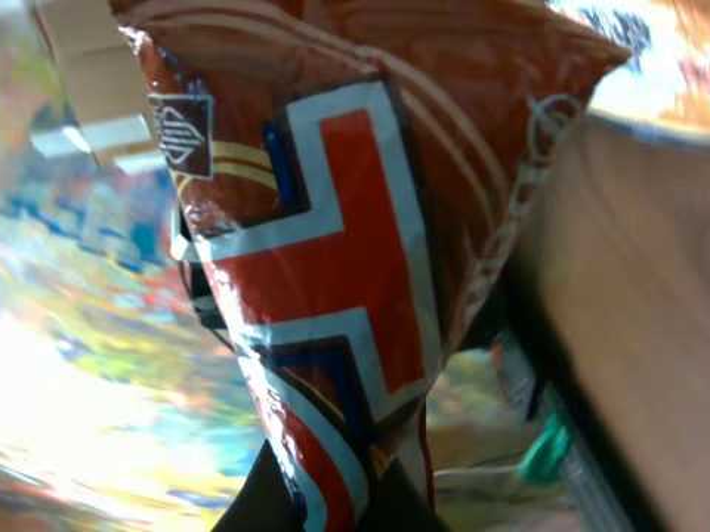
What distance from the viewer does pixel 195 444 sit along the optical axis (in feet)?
4.884

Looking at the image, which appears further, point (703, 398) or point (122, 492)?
point (122, 492)

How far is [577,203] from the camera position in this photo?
33.5cm

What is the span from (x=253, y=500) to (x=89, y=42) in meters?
0.917

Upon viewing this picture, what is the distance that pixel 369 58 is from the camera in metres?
0.062

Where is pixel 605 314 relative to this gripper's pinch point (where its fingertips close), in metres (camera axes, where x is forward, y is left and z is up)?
(0.224, -0.167, 0.004)

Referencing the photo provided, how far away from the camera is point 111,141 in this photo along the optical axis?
0.847 m

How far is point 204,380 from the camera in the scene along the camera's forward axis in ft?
4.299

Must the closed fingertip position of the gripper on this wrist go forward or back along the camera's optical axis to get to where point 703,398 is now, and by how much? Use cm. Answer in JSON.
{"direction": "forward", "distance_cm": 15.0}

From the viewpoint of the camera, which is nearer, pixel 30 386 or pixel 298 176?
pixel 298 176

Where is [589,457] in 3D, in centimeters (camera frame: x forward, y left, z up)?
(33.6, -15.7, -12.9)

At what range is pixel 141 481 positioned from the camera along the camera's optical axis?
5.223ft

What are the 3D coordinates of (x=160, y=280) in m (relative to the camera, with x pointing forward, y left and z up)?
(1.077, 0.451, -0.032)

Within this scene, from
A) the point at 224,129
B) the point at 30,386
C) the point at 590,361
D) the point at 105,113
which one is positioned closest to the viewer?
the point at 224,129

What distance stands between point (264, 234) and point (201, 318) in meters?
0.364

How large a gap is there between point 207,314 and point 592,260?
11.46 inches

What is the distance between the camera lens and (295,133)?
0.060 m

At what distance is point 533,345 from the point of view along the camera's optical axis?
1.343 ft

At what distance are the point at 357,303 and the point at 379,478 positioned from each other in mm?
23

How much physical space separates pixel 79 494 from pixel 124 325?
0.894 m

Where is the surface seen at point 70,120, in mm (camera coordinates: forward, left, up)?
(837, 525, 269)

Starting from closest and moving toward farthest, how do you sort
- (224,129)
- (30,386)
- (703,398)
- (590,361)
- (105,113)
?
(224,129) → (703,398) → (590,361) → (105,113) → (30,386)

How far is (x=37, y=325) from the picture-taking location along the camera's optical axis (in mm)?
1116

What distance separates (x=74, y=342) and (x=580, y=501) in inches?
46.92

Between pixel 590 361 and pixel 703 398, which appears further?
pixel 590 361

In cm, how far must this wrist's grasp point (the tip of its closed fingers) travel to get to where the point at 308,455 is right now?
3.4

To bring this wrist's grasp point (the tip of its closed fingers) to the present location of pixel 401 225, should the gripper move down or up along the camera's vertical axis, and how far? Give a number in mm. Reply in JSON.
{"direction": "up", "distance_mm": 40}
